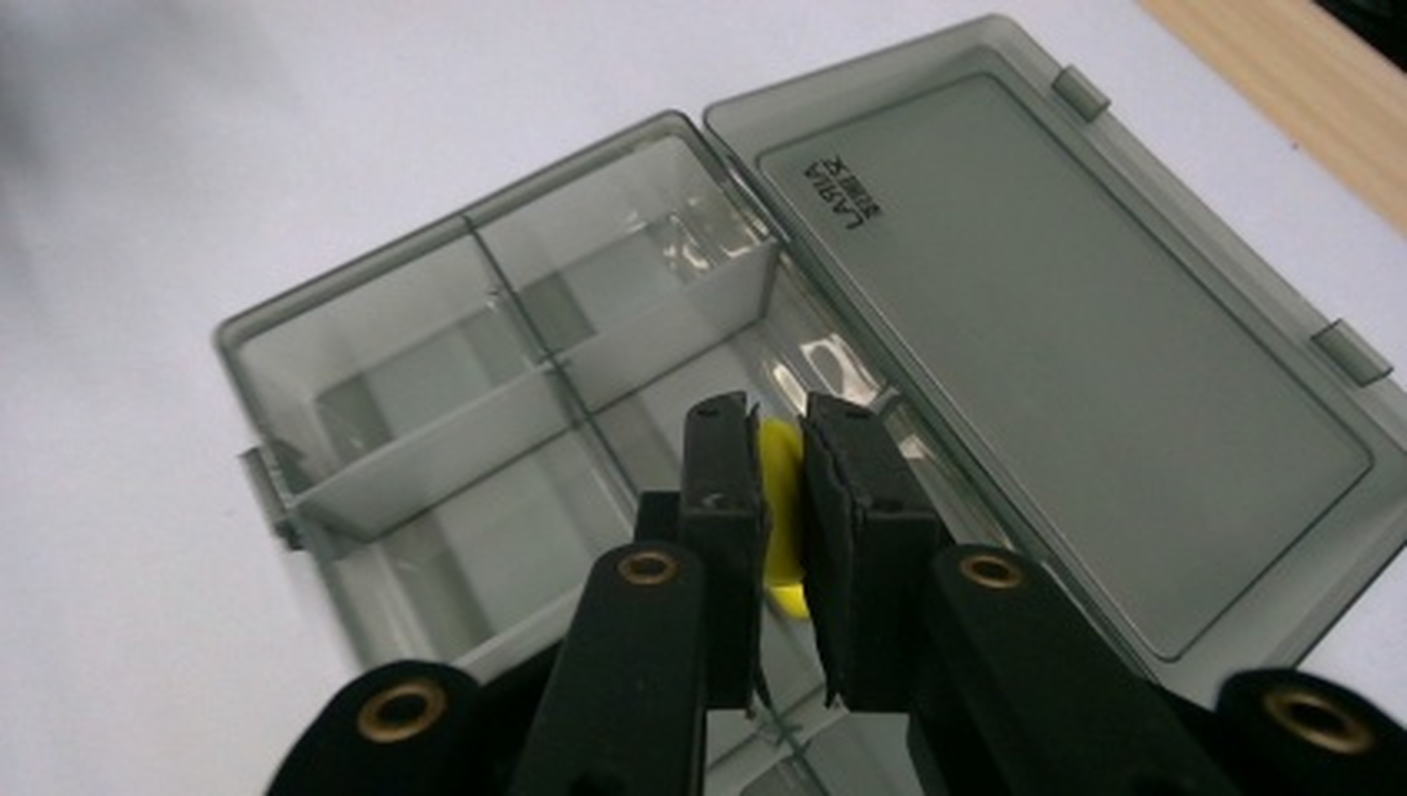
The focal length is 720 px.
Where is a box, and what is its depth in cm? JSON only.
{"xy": [917, 243], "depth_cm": 22.4}
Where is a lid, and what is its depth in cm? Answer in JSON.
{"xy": [1176, 439], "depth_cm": 20.7}
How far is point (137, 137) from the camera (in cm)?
23.9
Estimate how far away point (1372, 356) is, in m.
0.211
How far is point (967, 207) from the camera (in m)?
0.232
